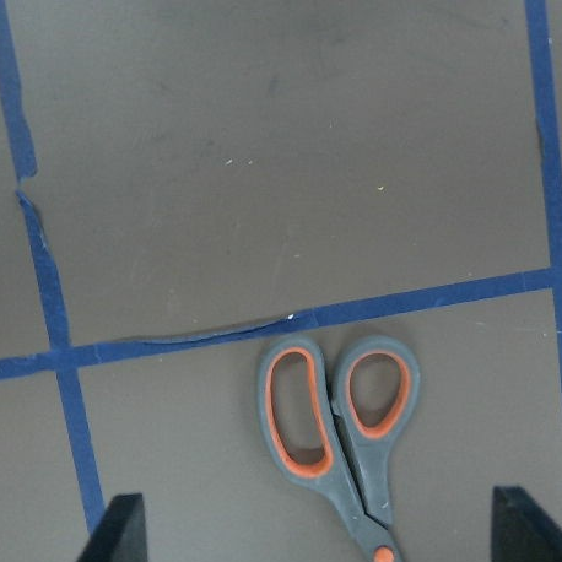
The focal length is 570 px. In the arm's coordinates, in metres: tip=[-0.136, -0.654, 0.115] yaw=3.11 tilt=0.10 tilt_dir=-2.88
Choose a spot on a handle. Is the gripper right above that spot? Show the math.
Handle: pixel (372, 442)
Spot straight below the gripper: (277, 400)
Error right in the image ≈ 0.045 m
Error up in the image ≈ -0.021 m
Image right, in the arm's axes = (cos(yaw), sin(yaw)) = (cos(3.11), sin(3.11)) = (-1.000, 0.032)
Image up, in the arm's axes = (-sin(yaw), cos(yaw)) = (-0.032, -1.000)
Move = error right * image right + error up * image up = 0.045 * (-1.000, 0.032) + (-0.021) * (-0.032, -1.000) = (-0.044, 0.022) m
Target = tip + move = (-0.136, -0.654) + (-0.044, 0.022) = (-0.180, -0.632) m
Distance to move = sqrt((-0.044)^2 + 0.022^2) = 0.049 m
Lined up (within 0.02 m)? 0.049 >= 0.02, so no
